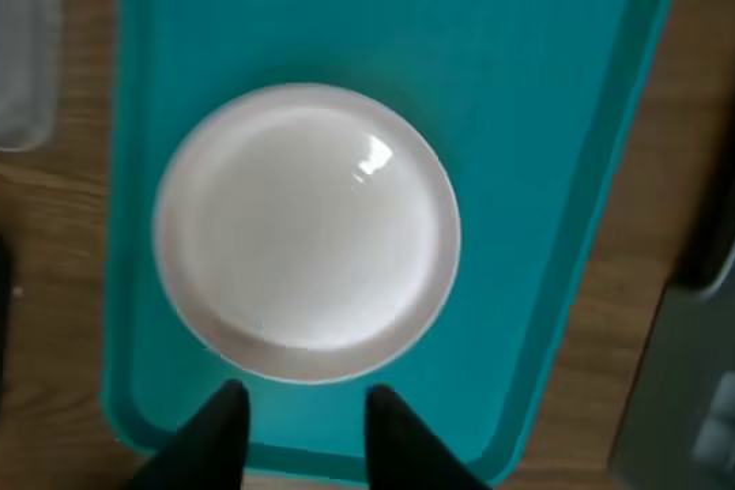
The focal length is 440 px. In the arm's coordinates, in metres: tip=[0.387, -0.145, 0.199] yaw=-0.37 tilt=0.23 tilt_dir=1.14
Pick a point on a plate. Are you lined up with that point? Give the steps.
Plate: at (308, 232)
Where the gripper would land: (303, 229)
Gap right in the image ≈ 0.004 m
Gap up in the image ≈ -0.002 m
Image right, in the arm's axes = (cos(yaw), sin(yaw)) = (cos(-0.37), sin(-0.37)) = (0.932, -0.362)
Image up, in the arm's axes = (-sin(yaw), cos(yaw)) = (0.362, 0.932)
Move = gap right * image right + gap up * image up = 0.004 * (0.932, -0.362) + (-0.002) * (0.362, 0.932) = (0.003, -0.003) m
New position = tip + move = (0.387, -0.145) + (0.003, -0.003) = (0.390, -0.148) m
Length of the move = sqrt(0.003^2 + (-0.003)^2) = 0.004 m
Lined up (within 0.02 m)? 0.004 < 0.02, so yes
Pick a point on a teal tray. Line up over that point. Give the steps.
Teal tray: at (553, 164)
Where the gripper would land: (303, 229)
Gap right in the image ≈ 0.160 m
Gap up in the image ≈ 0.044 m
Image right, in the arm's axes = (cos(yaw), sin(yaw)) = (cos(-0.37), sin(-0.37)) = (0.932, -0.362)
Image up, in the arm's axes = (-sin(yaw), cos(yaw)) = (0.362, 0.932)
Move = gap right * image right + gap up * image up = 0.160 * (0.932, -0.362) + 0.044 * (0.362, 0.932) = (0.165, -0.017) m
New position = tip + move = (0.387, -0.145) + (0.165, -0.017) = (0.552, -0.162) m
Length of the move = sqrt(0.165^2 + (-0.017)^2) = 0.166 m
Lined up before the move (within 0.02 m)? 0.166 >= 0.02, so no
